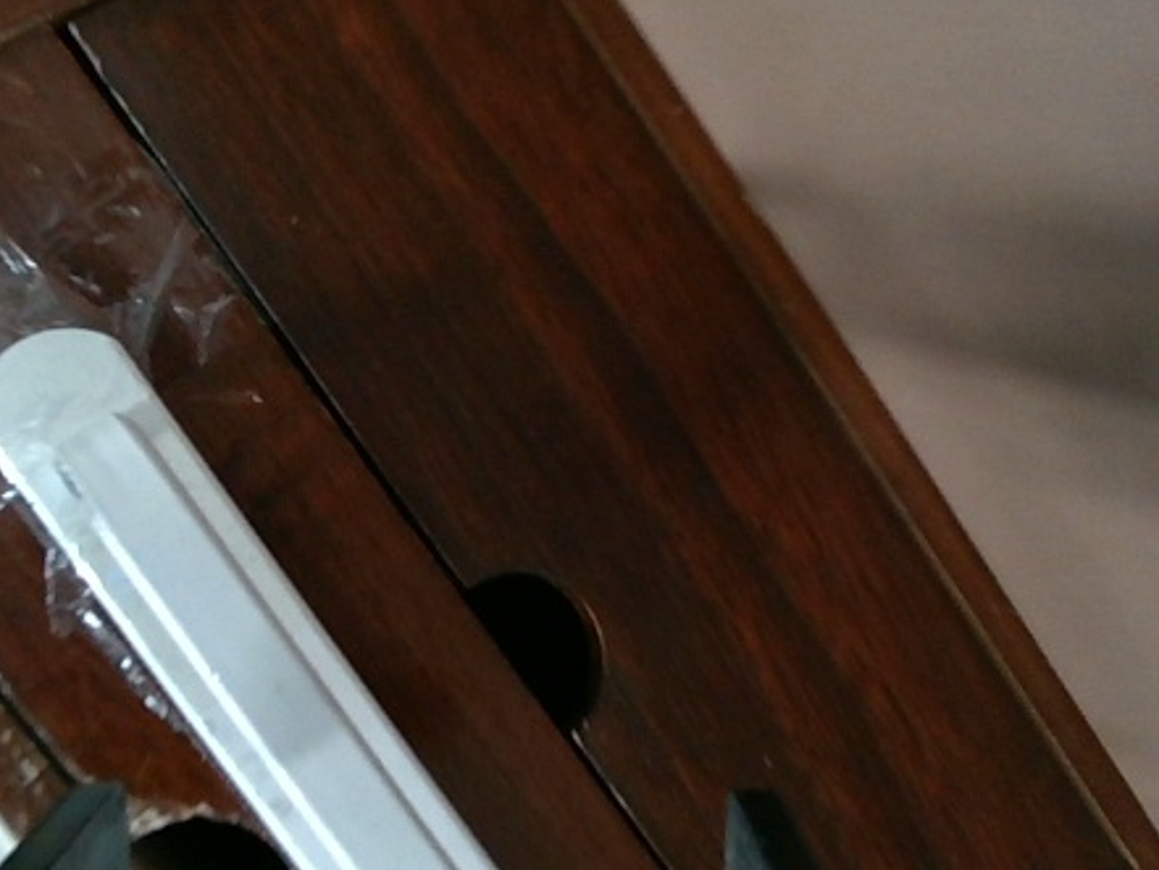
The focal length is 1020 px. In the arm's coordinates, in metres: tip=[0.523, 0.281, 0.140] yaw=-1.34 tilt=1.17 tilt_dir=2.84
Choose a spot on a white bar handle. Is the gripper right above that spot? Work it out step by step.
White bar handle: at (214, 597)
Spot straight below the gripper: (1012, 237)
Offset right in the image ≈ -0.048 m
Offset up in the image ≈ -0.013 m
Image right, in the arm's axes = (cos(yaw), sin(yaw)) = (cos(-1.34), sin(-1.34)) = (0.229, -0.973)
Image up, in the arm's axes = (-sin(yaw), cos(yaw)) = (0.973, 0.229)
Move = offset right × image right + offset up × image up = -0.048 × (0.229, -0.973) + (-0.013) × (0.973, 0.229) = (-0.024, 0.044) m
Target = tip + move = (0.523, 0.281) + (-0.024, 0.044) = (0.499, 0.325) m
Distance to move = √((-0.024)² + 0.044²) = 0.050 m
Lined up (within 0.02 m)? 0.050 ≥ 0.02, so no
